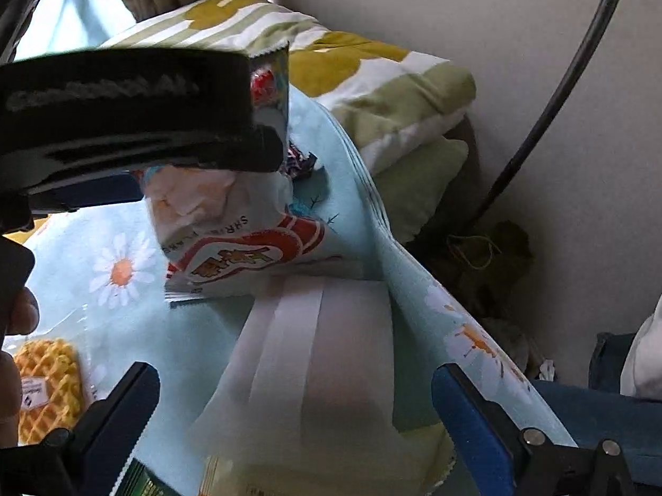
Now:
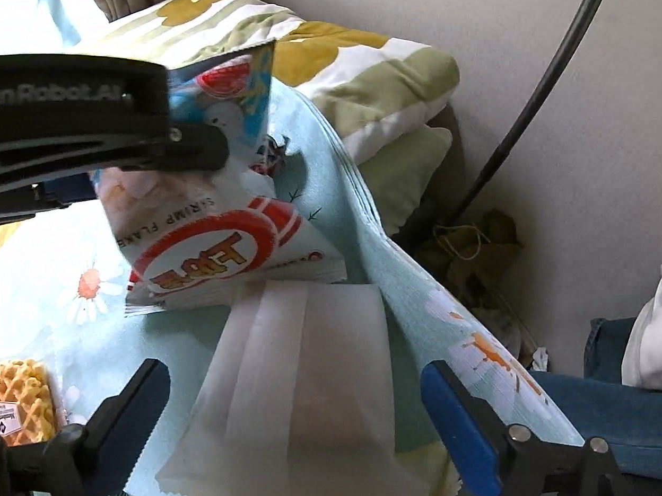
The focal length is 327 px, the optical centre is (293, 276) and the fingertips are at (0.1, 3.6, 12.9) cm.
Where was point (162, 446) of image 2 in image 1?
[184, 420]
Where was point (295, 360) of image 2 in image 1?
[310, 343]
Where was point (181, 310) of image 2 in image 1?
[214, 298]
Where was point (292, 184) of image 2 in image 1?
[313, 191]
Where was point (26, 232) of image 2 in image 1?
[61, 222]
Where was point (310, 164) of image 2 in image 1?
[330, 173]
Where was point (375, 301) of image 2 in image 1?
[382, 295]
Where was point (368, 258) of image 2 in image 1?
[378, 259]
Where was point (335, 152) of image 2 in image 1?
[352, 161]
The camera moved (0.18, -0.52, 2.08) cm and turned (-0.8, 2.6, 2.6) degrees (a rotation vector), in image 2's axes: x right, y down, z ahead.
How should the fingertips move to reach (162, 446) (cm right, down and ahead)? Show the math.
In image 1: (184, 420)
Lens distortion: too large to triangulate
Depth by eye ≈ 14.4 cm
Right of the camera ≈ -6.9 cm
Down from the camera ≈ 8.9 cm
Offset = (right, down, depth) - fingertips = (-6.9, 8.9, 14.4) - (0.1, 3.6, 12.9) = (-7.0, 5.3, 1.5) cm
Would the fingertips close on that exact spot? no
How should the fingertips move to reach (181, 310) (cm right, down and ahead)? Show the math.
In image 1: (214, 298)
Lens distortion: too large to triangulate
Depth by eye ≈ 16.5 cm
Right of the camera ≈ -6.0 cm
Down from the camera ≈ 1.8 cm
Offset = (right, down, depth) - fingertips = (-6.0, 1.8, 16.5) - (0.1, 3.6, 12.9) = (-6.1, -1.8, 3.6) cm
Would the fingertips close on that exact spot? no
